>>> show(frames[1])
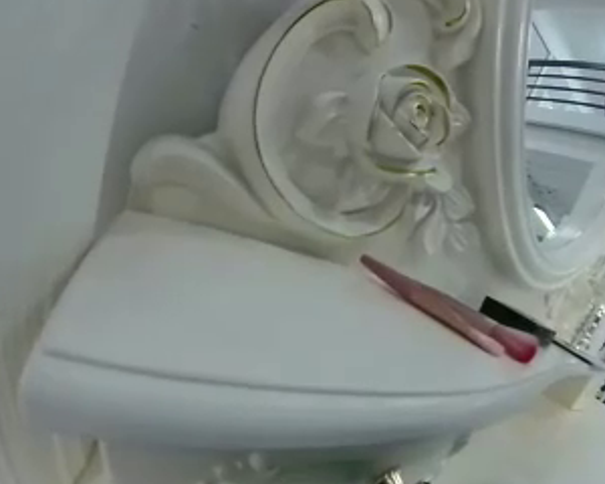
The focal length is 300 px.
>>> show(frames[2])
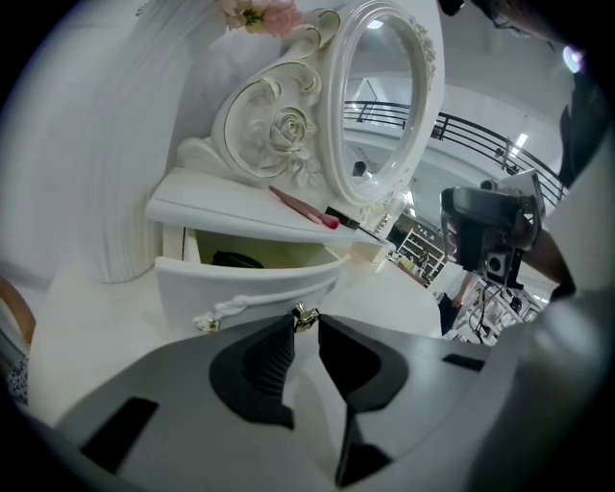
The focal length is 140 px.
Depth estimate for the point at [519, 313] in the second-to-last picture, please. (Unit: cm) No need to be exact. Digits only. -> 22
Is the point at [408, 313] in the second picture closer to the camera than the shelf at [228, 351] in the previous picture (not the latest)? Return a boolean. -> false
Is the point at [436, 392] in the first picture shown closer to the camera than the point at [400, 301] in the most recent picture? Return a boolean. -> true
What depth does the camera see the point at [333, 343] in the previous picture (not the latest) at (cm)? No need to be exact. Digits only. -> 7
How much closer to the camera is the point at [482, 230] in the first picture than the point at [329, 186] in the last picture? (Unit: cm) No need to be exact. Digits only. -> 6
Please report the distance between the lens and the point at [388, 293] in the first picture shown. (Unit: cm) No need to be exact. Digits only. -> 16
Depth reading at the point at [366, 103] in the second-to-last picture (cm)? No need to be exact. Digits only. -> 16
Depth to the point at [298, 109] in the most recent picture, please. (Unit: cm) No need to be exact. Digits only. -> 16
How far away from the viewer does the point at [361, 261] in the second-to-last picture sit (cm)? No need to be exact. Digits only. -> 20
